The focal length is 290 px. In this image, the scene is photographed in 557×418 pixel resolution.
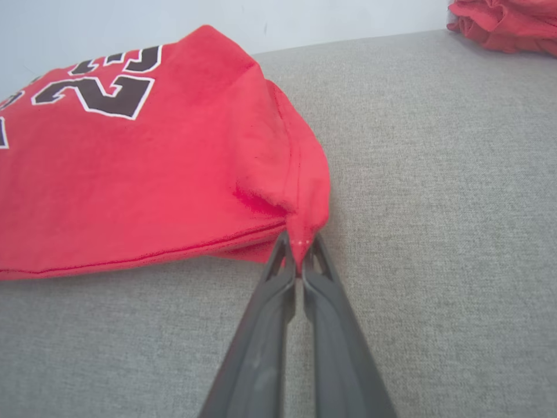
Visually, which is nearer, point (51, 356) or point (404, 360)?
point (404, 360)

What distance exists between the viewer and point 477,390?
0.096 metres

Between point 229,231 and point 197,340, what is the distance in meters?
0.056

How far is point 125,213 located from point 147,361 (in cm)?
8.3

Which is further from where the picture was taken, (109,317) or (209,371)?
(109,317)

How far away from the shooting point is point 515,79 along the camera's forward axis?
8.64 inches

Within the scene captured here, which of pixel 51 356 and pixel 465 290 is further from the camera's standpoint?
pixel 51 356

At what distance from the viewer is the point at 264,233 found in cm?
13.9

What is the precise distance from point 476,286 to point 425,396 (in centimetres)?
5.5

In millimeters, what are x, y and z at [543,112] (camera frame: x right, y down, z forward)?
(190, -70, 182)

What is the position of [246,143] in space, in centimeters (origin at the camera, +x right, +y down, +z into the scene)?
(-1.7, -3.6, 16.1)

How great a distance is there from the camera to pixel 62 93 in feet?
0.748

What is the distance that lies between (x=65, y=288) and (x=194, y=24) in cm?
56.4

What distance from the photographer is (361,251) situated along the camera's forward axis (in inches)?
5.68

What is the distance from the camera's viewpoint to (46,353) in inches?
6.27

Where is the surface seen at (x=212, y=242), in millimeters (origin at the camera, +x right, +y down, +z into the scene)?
(-33, 17, 145)

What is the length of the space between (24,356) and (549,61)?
45.3 cm

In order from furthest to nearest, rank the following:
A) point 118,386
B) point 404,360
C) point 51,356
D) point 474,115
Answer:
point 474,115, point 51,356, point 118,386, point 404,360

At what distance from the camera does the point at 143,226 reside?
6.53 inches

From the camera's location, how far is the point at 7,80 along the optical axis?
73.4cm

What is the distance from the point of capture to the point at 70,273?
0.165m

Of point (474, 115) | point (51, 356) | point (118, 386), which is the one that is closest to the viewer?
point (118, 386)

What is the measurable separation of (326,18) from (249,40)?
0.152 m
